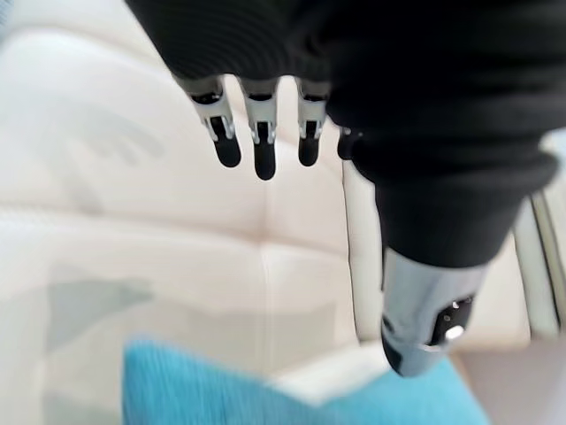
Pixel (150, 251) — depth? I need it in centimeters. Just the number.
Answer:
25.3
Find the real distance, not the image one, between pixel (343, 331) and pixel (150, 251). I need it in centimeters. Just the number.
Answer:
39.9
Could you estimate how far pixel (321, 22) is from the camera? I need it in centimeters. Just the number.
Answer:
5.5
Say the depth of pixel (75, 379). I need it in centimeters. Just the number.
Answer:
20.0
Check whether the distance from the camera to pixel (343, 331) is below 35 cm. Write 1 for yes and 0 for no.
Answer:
0
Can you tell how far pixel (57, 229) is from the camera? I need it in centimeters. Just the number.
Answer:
20.8
